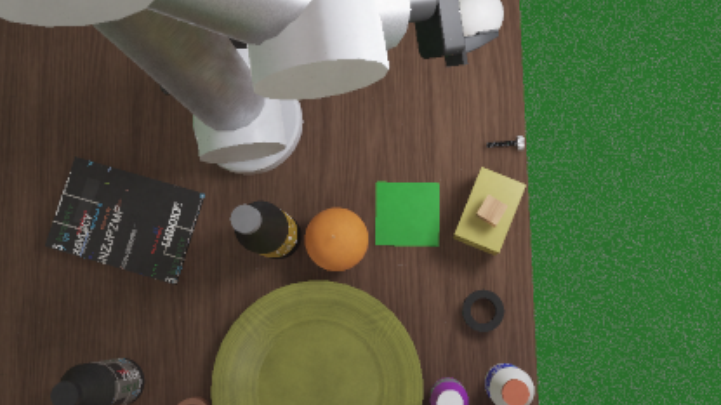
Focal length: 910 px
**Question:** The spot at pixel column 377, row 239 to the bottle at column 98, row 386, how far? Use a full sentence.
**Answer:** A string stretched from the spot at pixel column 377, row 239 to the bottle at column 98, row 386 would measure 382 mm.

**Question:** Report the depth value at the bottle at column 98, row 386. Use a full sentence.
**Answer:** Seen from the camera, the bottle at column 98, row 386 lies at a depth of 1038 mm.

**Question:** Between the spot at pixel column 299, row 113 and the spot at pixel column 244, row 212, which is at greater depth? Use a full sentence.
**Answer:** Of the spot at pixel column 299, row 113 and the spot at pixel column 244, row 212, the more remote from the camera is the spot at pixel column 299, row 113.

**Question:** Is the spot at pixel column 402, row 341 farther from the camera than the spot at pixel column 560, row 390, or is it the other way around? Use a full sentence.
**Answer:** Of the two, the spot at pixel column 402, row 341 and the spot at pixel column 560, row 390, the farther is the spot at pixel column 560, row 390.

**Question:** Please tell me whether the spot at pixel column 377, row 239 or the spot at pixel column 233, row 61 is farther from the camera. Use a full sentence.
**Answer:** Measured from the camera, the farther of the spot at pixel column 377, row 239 and the spot at pixel column 233, row 61 is the spot at pixel column 377, row 239.

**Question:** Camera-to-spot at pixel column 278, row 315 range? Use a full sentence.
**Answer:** In camera coordinates, the spot at pixel column 278, row 315 has a depth of 1169 mm.

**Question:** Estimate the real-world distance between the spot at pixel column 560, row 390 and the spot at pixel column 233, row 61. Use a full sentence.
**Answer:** As the crow flies, the spot at pixel column 560, row 390 to the spot at pixel column 233, row 61 is 1317 mm.

